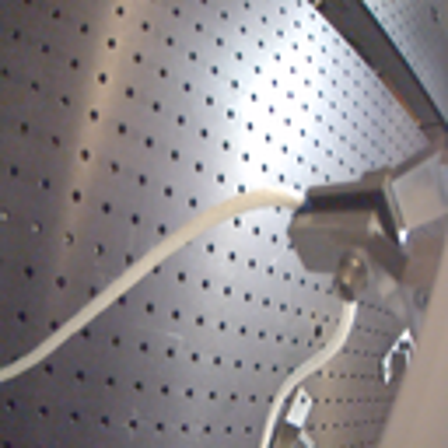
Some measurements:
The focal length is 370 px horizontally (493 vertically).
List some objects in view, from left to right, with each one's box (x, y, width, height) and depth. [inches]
1. metal pegboard: [0, 0, 427, 448], 11.1 in
2. metal pegboard: [364, 0, 84, 122], 22.2 in
3. silver metal bracket: [382, 329, 34, 56], 20.2 in

